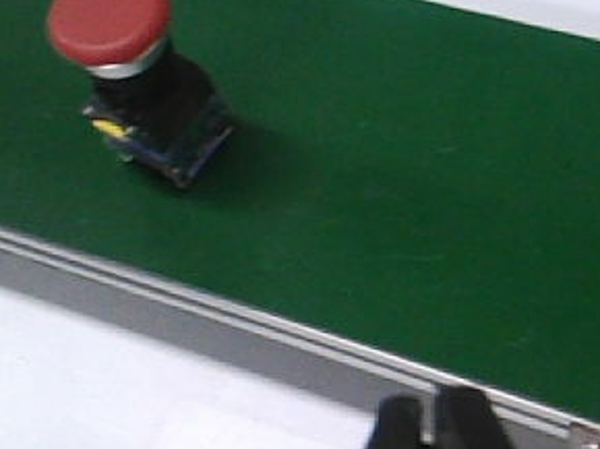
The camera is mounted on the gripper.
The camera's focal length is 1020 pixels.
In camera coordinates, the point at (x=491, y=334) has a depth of 0.33 meters.
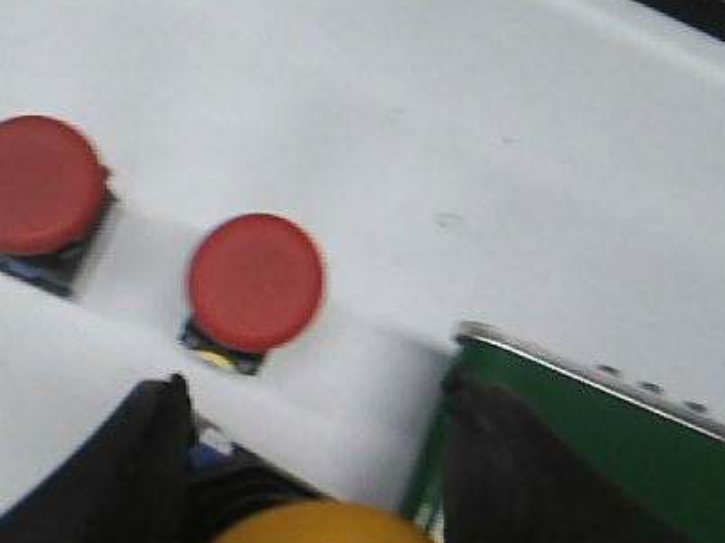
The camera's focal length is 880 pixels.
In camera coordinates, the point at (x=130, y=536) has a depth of 0.09 meters.
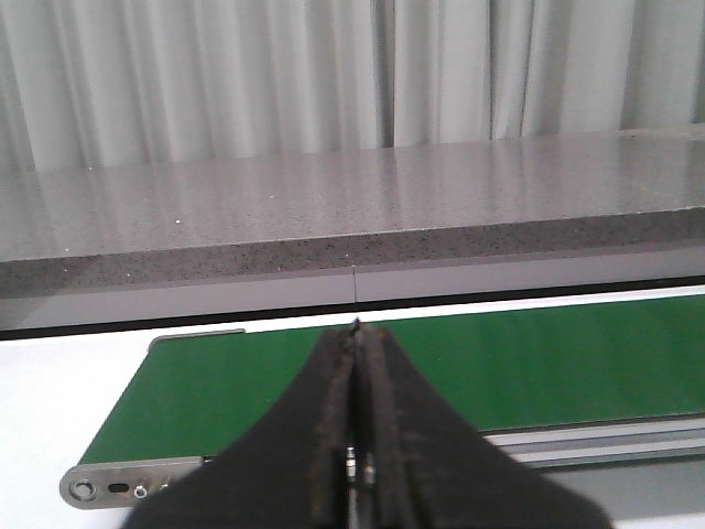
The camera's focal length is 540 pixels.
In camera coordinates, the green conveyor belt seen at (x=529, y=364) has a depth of 0.37 meters.
